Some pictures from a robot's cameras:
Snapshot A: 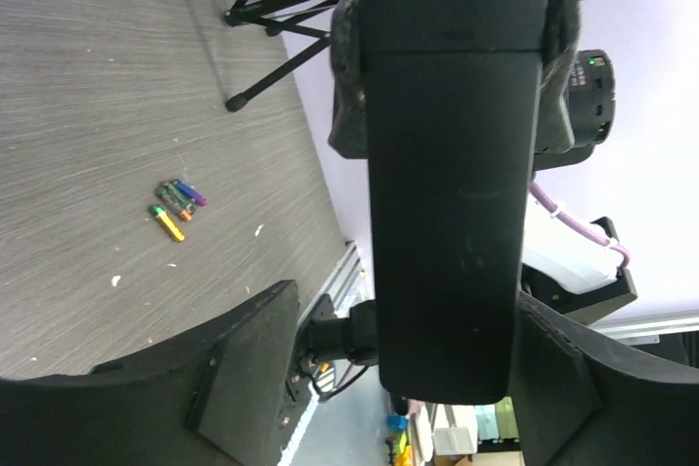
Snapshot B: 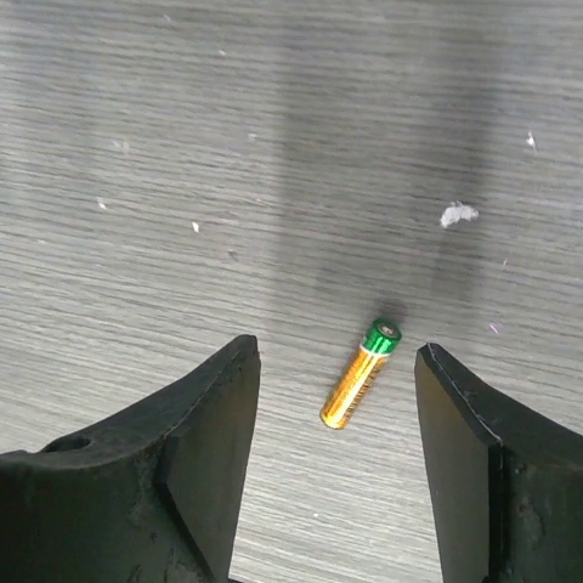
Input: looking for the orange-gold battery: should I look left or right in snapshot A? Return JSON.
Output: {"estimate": "left"}
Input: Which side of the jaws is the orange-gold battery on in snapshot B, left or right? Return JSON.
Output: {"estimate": "right"}
